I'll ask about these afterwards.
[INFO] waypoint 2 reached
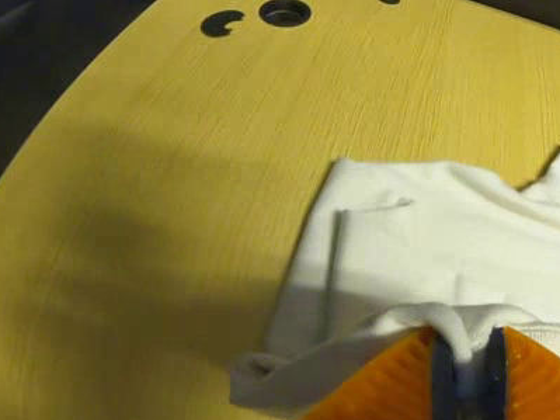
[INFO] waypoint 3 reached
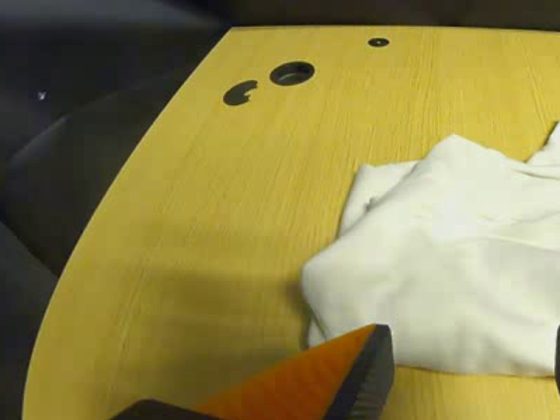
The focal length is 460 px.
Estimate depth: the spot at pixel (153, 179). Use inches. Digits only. 17.5
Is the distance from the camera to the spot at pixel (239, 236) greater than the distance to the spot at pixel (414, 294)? Yes
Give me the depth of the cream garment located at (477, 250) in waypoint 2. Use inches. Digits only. 11.2
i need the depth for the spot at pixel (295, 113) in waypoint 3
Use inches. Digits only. 18.5
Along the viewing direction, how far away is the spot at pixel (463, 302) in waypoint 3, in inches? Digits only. 9.7
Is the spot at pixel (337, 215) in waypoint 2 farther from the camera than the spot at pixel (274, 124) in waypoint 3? No
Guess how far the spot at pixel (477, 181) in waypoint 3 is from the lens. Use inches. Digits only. 13.1
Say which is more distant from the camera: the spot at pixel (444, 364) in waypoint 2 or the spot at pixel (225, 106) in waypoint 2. spot at pixel (225, 106) in waypoint 2
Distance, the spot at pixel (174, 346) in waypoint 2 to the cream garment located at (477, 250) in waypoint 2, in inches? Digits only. 8.4
